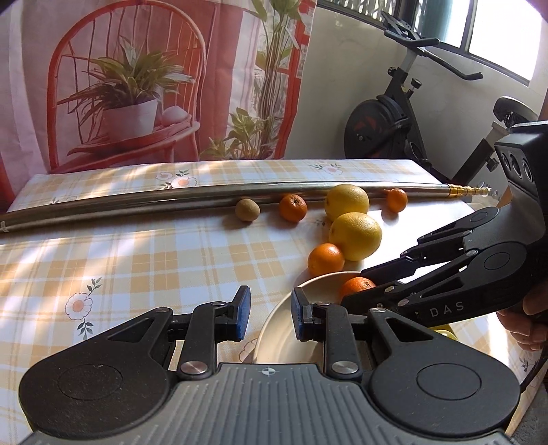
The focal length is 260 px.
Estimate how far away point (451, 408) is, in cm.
3.6
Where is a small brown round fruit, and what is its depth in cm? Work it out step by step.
Pixel: (248, 211)
Endpoints: (238, 202), (255, 219)
Size in pixels = √((255 - 238)² + (219 - 202)²) = 24 px
Real size ≈ 2.8 cm
Depth = focal length × real size / size in pixels = 260 × 2.8 / 24 = 30.3 cm
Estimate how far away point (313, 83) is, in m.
1.235
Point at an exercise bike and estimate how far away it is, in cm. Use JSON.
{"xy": [381, 128], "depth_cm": 111.6}
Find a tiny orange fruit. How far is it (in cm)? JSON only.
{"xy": [396, 198], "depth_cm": 36.1}
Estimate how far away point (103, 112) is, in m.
0.413
